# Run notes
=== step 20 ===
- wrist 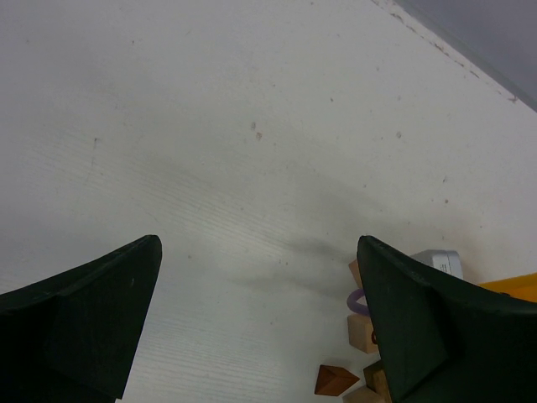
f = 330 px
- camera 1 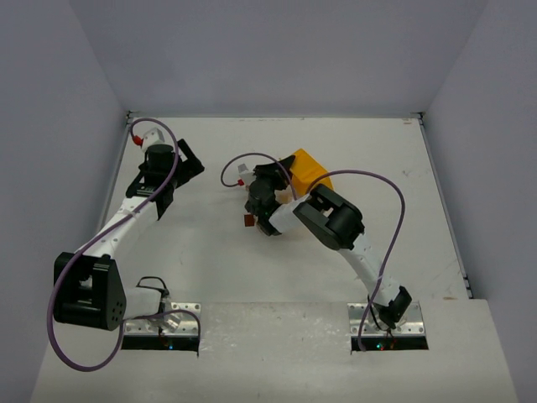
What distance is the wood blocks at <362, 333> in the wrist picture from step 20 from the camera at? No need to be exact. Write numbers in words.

thirty-two centimetres

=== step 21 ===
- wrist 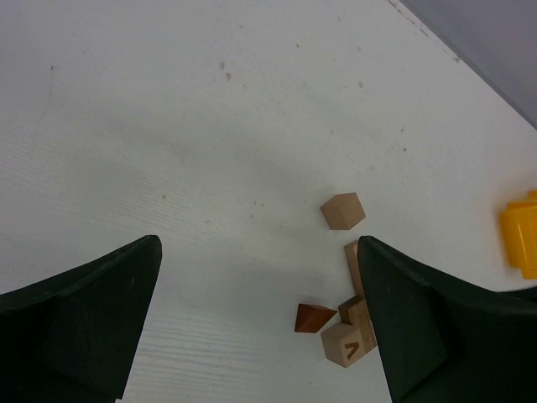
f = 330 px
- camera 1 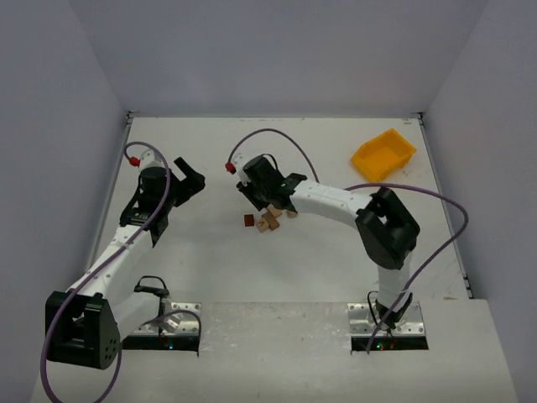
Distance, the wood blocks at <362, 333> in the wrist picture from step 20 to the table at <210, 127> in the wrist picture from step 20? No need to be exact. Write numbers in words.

twenty-five centimetres

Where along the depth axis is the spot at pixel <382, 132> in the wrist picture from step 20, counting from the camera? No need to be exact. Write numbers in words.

thirty-eight centimetres

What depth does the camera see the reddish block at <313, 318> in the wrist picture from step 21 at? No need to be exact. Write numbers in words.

thirty-three centimetres

